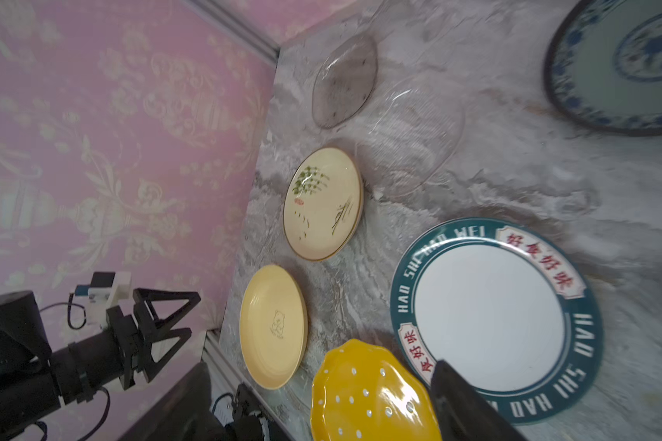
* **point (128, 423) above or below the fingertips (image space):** below
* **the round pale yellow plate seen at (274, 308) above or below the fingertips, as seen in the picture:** above
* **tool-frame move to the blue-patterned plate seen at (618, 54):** right by 26.4 cm, up by 11.1 cm, forward by 20.2 cm
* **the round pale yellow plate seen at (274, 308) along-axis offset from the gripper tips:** 33.0 cm
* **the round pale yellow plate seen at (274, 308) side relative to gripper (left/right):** left
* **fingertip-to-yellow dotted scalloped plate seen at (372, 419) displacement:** right by 6.9 cm, down by 26.4 cm, forward by 13.0 cm
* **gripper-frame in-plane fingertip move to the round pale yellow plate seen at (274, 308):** left by 8.3 cm, down by 27.5 cm
